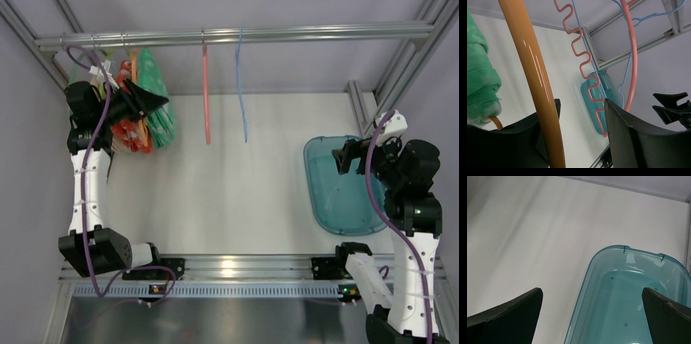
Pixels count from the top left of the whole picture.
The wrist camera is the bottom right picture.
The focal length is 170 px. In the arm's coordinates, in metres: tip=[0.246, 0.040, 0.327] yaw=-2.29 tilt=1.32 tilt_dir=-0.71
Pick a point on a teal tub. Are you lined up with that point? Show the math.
Teal tub: at (630, 292)
Going straight down, the gripper lands at: (595, 329)
Offset right in the image ≈ 0.098 m
Offset up in the image ≈ 0.098 m
Image right, in the arm's axes = (cos(yaw), sin(yaw)) = (cos(-2.29), sin(-2.29)) = (-0.659, -0.752)
Image up, in the arm's axes = (-sin(yaw), cos(yaw)) = (0.752, -0.659)
Move = offset right · image right + offset up · image up = 0.098 · (-0.659, -0.752) + 0.098 · (0.752, -0.659) = (0.009, -0.138) m
New position = tip + move = (0.246, 0.040) + (0.009, -0.138) = (0.255, -0.098) m
Distance to move = √(0.009² + (-0.138)²) = 0.138 m
Lined up (within 0.02 m)? 0.138 ≥ 0.02, so no
